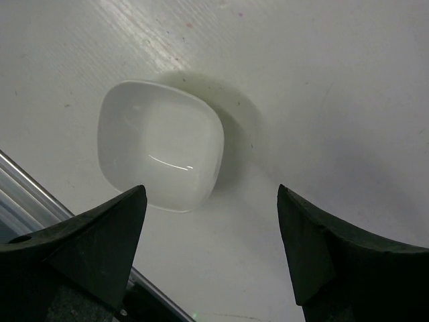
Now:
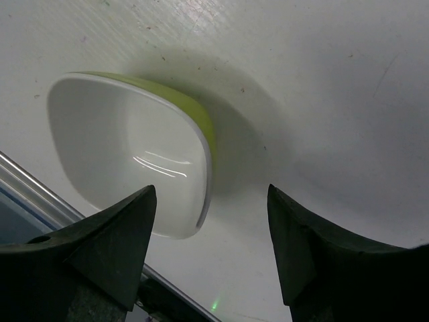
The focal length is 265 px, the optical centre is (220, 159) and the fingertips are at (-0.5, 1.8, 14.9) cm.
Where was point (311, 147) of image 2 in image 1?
[283, 146]
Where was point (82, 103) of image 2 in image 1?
[126, 104]
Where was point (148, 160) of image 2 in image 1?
[159, 157]
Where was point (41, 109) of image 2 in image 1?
[69, 116]
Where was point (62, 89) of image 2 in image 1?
[120, 90]
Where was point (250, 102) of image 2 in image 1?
[243, 112]
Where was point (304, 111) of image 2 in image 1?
[279, 120]
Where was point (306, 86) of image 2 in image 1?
[280, 102]
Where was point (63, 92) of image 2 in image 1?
[119, 93]
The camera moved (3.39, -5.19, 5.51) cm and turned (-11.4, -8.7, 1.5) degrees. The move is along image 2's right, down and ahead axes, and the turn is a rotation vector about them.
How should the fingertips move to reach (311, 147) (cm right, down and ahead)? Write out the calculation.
In image 1: (283, 146)
Lens distortion: small
Without the rotation = (283, 146) rotated by (11.4, 8.7, -1.5) degrees = (329, 87)
Disparity in y = 87 − 147 = -60 px
Pixels from centre = 87 − 159 = -72 px
Depth = (focal length × move down − pixels from centre × move ahead) ÷ disparity = (265 × (-5.19) − (-72) × 5.51) ÷ (-60) = (-1375.35 − (-396.72)) ÷ (-60) = -978.63 ÷ (-60) = 16.3 cm
Right of the camera = (x − centre x) × depth ÷ focal length = (311 − 220) × 16.3 ÷ 265 = 5.6 cm
Down from the camera = (y − centre y) × depth ÷ focal length = (147 − 159) × 16.3 ÷ 265 = -0.7 cm
From the fingertips = (right, down, depth) − fingertips = (5.6, -0.7, 16.3) − (-0.5, 1.8, 14.9) = (6.1, -2.5, 1.4) cm
Would the fingertips close on that exact spot? no
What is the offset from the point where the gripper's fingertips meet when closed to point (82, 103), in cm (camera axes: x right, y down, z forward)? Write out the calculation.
In image 1: (126, 104)
Lens distortion: small
Without the rotation = (126, 104) rotated by (11.4, 8.7, -1.5) degrees = (163, 52)
Disparity in x = 163 − 82 = 81 px
Pixels from centre = 163 − 220 = -57 px
Depth = (focal length × move right − pixels from centre × move ahead) ÷ disparity = (265 × 3.39 − (-57) × 5.51) ÷ 81 = (898.35 − (-314.07)) ÷ 81 = 1212.42 ÷ 81 = 15.0 cm
Right of the camera = (x − centre x) × depth ÷ focal length = (82 − 220) × 15.0 ÷ 265 = -7.8 cm
Down from the camera = (y − centre y) × depth ÷ focal length = (103 − 159) × 15.0 ÷ 265 = -3.2 cm
From the fingertips = (right, down, depth) − fingertips = (-7.8, -3.2, 15.0) − (-0.5, 1.8, 14.9) = (-7.3, -5.0, 0.1) cm
Would the fingertips close on that exact spot? no
